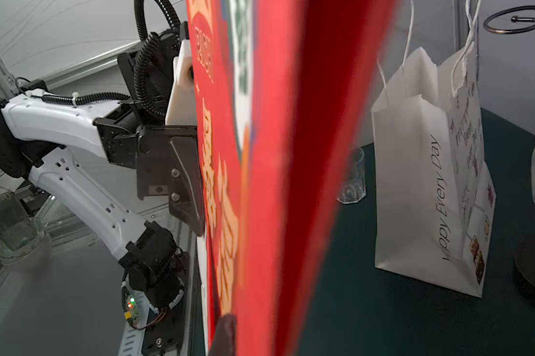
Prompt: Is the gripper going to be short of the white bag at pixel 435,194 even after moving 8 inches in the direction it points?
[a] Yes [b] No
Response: a

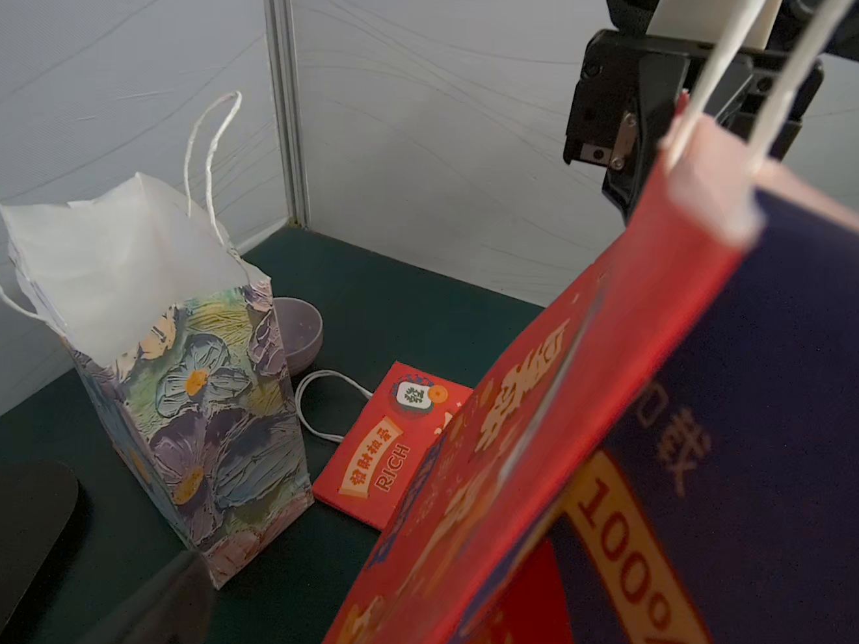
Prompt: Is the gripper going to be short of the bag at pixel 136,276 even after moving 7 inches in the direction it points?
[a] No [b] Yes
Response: b

